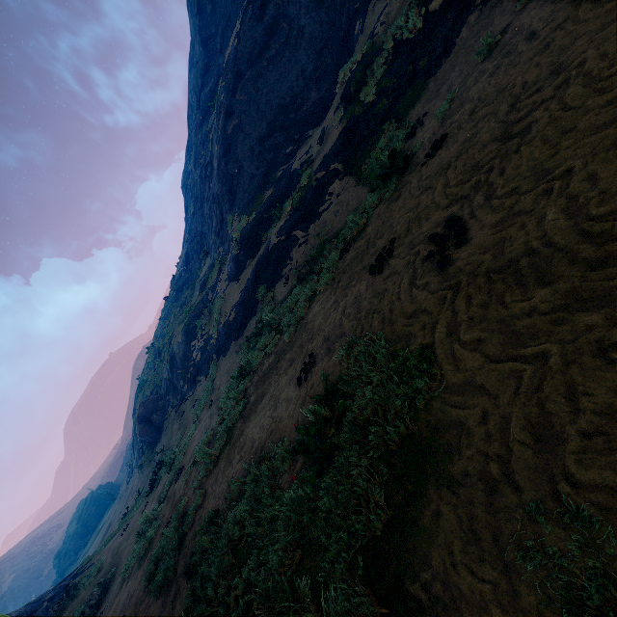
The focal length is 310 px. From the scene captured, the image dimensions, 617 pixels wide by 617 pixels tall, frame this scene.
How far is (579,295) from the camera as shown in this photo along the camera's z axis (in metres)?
2.21

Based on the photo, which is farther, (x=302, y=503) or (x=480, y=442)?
(x=302, y=503)

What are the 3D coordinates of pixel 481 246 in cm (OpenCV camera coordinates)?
(195, -70, 347)

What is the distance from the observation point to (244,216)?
1800cm

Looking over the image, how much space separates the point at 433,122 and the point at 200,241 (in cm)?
2872

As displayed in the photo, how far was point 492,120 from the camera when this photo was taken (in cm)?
488

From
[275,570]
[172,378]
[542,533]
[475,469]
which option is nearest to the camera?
[542,533]

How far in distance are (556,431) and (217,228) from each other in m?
24.1

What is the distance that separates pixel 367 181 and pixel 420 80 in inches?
135

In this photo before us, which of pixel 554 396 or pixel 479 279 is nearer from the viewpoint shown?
pixel 554 396

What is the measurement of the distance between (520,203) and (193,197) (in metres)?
38.3

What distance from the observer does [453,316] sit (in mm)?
3252

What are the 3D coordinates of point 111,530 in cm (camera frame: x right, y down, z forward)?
(-1644, 1853, 2572)

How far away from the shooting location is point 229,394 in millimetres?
9656

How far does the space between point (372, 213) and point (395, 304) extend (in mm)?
4410

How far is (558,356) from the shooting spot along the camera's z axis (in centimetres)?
208

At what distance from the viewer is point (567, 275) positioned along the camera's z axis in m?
2.36

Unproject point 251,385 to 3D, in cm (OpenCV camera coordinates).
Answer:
(-182, 243, 978)

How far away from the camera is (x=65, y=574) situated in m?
54.2

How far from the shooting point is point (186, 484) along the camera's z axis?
10164 millimetres

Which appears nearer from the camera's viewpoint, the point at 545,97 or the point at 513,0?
the point at 545,97

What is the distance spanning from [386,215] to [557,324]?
5321 millimetres

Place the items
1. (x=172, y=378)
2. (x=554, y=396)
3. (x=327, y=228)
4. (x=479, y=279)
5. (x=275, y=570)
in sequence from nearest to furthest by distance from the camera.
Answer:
1. (x=554, y=396)
2. (x=479, y=279)
3. (x=275, y=570)
4. (x=327, y=228)
5. (x=172, y=378)
